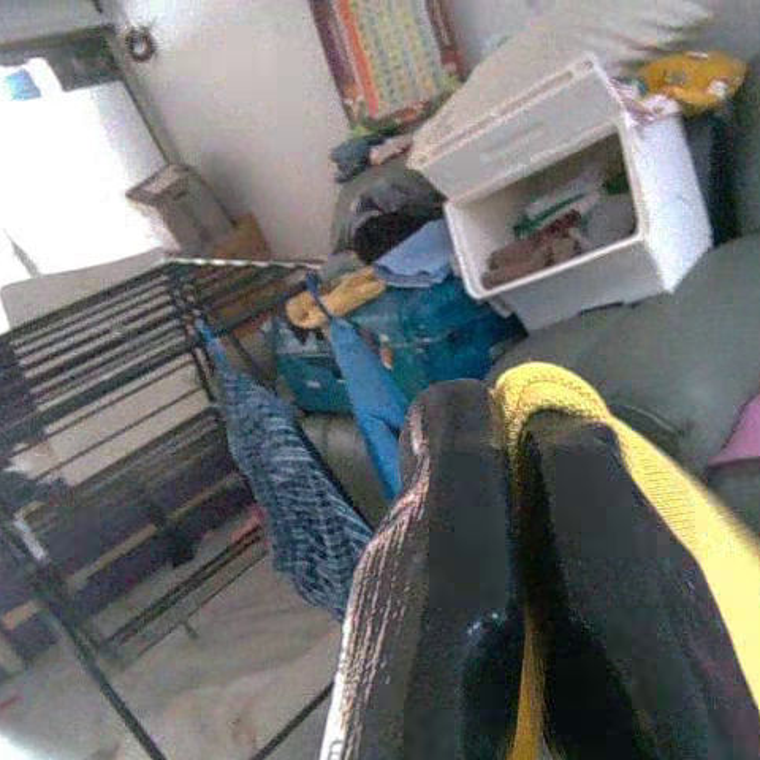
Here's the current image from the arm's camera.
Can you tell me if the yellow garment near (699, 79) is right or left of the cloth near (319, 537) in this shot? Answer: right
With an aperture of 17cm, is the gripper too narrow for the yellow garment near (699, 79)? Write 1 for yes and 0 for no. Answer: 0
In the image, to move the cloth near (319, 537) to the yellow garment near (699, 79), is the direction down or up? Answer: up
